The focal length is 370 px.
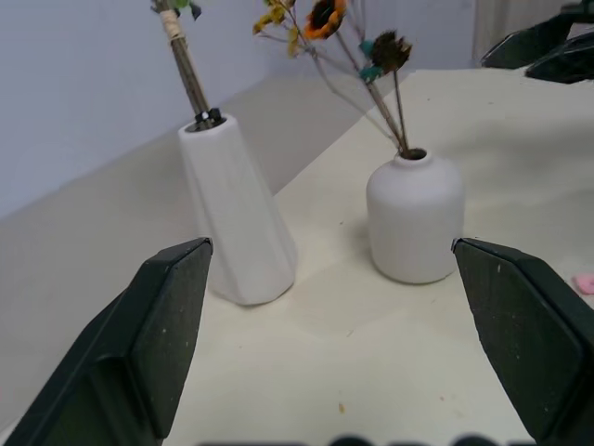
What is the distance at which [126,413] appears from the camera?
0.062 meters

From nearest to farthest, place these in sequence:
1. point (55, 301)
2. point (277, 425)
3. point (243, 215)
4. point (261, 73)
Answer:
point (277, 425) → point (243, 215) → point (55, 301) → point (261, 73)

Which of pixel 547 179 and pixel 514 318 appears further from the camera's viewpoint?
pixel 547 179

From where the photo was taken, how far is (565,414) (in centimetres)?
6.3

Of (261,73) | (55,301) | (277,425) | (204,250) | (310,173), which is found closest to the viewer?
(204,250)

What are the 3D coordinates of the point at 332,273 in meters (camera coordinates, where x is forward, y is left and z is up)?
(0.315, -0.030, -0.042)

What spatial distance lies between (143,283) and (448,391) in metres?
0.203

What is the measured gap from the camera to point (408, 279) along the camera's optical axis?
27.9 cm

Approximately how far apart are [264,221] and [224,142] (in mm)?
65

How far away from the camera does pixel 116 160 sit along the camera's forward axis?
65.9 cm

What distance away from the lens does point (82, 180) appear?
61.1cm

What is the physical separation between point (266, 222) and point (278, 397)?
11.9 cm

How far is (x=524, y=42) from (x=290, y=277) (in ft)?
0.806

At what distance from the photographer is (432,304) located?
10.52 inches

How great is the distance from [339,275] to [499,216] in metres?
0.159

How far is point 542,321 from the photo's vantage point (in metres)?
0.067

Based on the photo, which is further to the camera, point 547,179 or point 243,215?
point 547,179

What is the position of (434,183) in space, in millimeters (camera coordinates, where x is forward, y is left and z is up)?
(242, -91, 28)

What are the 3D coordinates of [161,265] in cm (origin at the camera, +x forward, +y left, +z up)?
(7.7, 2.9, -0.8)

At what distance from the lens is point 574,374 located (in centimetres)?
6.1

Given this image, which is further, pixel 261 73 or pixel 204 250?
pixel 261 73

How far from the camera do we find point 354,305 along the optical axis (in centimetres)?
28.1

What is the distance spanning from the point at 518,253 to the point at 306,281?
0.240 m
